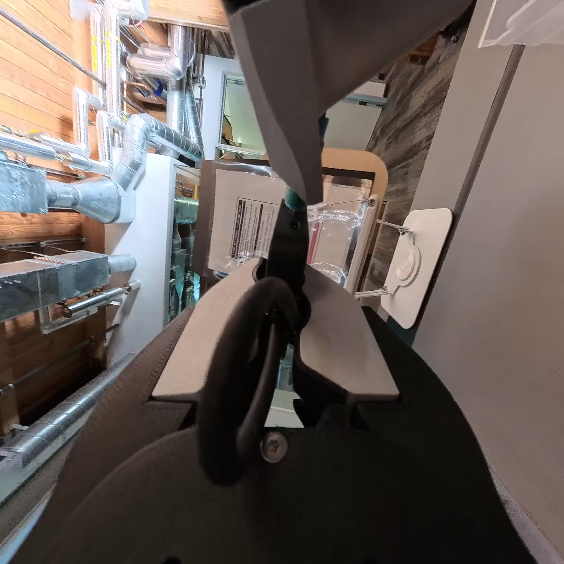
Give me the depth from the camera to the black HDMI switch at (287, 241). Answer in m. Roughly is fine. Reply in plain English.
The black HDMI switch at (287, 241) appears at a camera distance of 0.1 meters.
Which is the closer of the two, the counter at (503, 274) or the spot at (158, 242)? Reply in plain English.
Looking at the counter at (503, 274) and the spot at (158, 242), what sits nearer the lens is the counter at (503, 274).
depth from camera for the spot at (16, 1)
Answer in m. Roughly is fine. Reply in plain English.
The z-distance from the camera to the spot at (16, 1) is 1.9 meters.
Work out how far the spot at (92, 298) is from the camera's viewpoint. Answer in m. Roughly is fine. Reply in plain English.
The camera is separated from the spot at (92, 298) by 2.3 meters.
